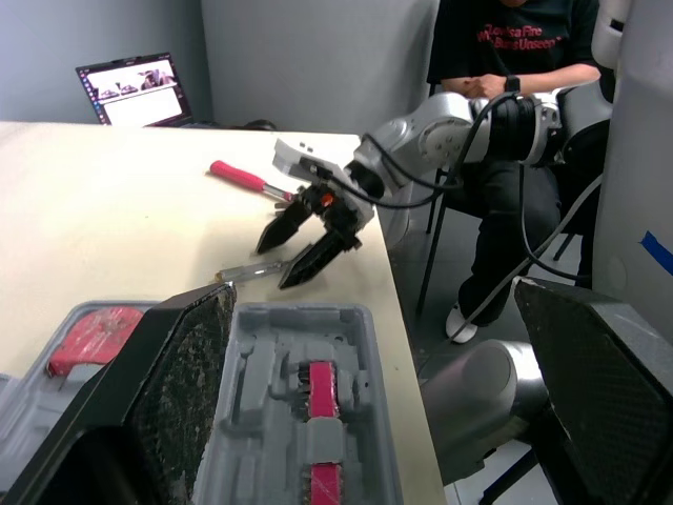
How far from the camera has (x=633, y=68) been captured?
0.23 metres

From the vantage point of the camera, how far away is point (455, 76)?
1000 mm

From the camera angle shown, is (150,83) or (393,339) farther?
(150,83)

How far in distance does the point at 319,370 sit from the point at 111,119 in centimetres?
91.5

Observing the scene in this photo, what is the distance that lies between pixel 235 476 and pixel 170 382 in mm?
213

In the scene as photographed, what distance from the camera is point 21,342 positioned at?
13.14 inches

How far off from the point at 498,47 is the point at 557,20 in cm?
14.1

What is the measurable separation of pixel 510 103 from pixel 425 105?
73 millimetres

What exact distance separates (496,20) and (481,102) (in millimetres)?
753

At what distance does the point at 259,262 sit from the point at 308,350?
0.15 metres

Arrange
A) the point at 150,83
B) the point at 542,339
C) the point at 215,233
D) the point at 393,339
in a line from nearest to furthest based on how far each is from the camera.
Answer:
the point at 542,339
the point at 393,339
the point at 215,233
the point at 150,83

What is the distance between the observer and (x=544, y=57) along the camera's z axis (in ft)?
3.16

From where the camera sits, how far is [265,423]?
0.27 metres

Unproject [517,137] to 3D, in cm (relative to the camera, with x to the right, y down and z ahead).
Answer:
(15.4, -10.0, 35.5)

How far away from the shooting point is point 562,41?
0.96 metres

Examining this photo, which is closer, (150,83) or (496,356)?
(496,356)

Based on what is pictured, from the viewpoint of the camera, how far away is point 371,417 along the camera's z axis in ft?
0.86

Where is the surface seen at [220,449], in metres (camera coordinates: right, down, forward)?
(-0.075, 0.122, 0.255)

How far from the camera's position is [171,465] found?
66 millimetres

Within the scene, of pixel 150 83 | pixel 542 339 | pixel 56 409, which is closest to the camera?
pixel 542 339

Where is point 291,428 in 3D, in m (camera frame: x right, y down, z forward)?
(-0.031, 0.112, 0.263)

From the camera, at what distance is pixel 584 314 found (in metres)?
0.07

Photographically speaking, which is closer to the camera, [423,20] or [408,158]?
[408,158]
